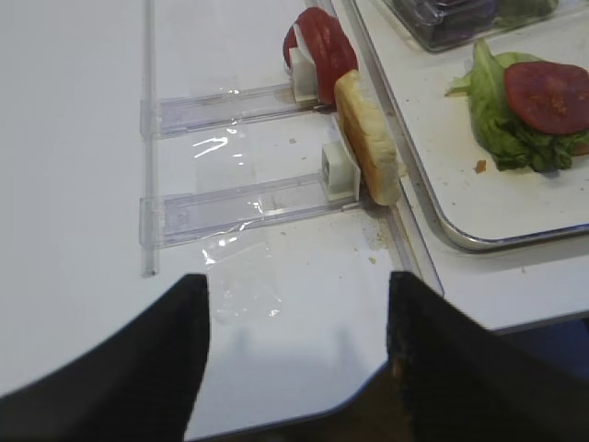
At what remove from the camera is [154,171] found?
34.9 centimetres

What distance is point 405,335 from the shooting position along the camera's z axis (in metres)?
0.10

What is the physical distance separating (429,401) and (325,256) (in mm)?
213

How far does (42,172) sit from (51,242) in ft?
0.22

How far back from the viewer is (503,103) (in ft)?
1.10

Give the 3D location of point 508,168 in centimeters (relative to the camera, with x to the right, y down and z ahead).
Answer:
(15.6, -2.3, 33.2)

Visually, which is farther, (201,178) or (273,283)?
(201,178)

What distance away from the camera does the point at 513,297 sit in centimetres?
28.3

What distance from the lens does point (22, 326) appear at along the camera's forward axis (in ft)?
0.94

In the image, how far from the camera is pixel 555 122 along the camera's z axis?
12.34 inches

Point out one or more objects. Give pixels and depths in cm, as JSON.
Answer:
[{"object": "tray stand tomato slices", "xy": [322, 41], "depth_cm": 33.6}]

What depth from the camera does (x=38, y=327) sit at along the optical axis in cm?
28.5

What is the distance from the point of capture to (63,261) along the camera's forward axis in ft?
1.01

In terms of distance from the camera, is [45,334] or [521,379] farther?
[45,334]

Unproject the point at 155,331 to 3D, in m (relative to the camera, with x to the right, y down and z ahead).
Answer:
(-0.027, 0.025, 0.086)

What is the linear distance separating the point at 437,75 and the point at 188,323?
352mm

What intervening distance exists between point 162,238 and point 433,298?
0.25 m

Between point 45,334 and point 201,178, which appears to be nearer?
point 45,334
